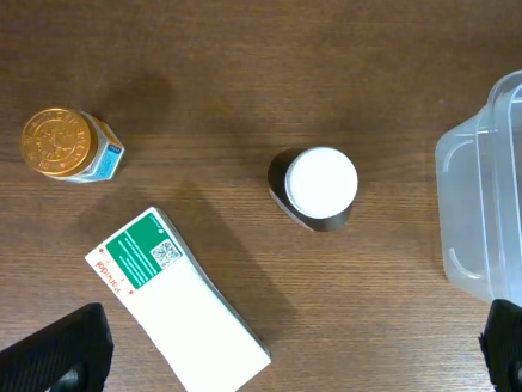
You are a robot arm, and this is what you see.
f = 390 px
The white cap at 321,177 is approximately 2.9cm in width.
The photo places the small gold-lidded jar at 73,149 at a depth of 21.4cm.
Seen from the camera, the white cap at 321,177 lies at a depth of 16.0cm.
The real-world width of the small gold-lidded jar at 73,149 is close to 3.9cm.
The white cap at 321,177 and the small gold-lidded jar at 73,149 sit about 14.7cm from each other.
